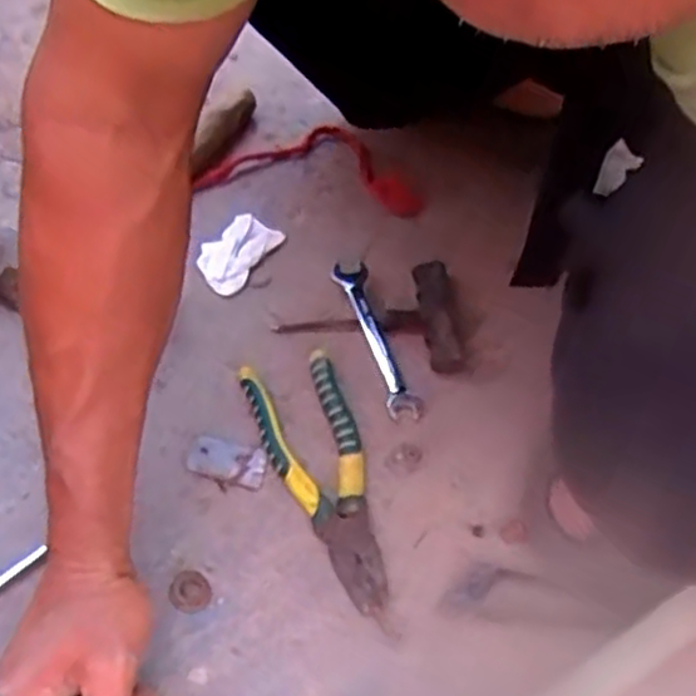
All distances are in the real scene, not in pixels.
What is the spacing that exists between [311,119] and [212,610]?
1.517 ft

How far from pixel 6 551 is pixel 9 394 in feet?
0.404

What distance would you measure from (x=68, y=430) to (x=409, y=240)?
389 mm

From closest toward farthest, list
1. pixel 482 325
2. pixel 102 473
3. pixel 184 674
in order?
pixel 102 473, pixel 184 674, pixel 482 325

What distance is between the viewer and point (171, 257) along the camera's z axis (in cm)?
44.8

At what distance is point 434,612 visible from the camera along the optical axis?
538 mm

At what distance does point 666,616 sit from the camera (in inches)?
20.86

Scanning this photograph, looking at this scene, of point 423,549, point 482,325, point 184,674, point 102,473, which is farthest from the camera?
point 482,325

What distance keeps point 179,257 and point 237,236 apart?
0.851 feet

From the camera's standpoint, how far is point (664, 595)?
53.3cm

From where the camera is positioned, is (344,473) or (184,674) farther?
(344,473)

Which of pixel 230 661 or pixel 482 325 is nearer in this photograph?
pixel 230 661

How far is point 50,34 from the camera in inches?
15.10

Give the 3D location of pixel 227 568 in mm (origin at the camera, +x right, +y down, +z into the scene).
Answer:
(-79, 146, 553)

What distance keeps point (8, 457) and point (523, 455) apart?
36.2 cm

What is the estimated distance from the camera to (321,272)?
27.94 inches

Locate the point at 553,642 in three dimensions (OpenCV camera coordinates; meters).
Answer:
(0.127, 0.182, 0.524)

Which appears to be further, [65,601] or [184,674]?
[184,674]

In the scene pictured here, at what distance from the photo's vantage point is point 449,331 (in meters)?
0.682

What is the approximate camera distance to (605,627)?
52.7cm

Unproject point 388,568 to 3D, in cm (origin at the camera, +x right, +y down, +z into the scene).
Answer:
(2.6, 14.5, 55.4)

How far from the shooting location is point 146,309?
441 mm

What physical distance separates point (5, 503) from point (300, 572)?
0.206m
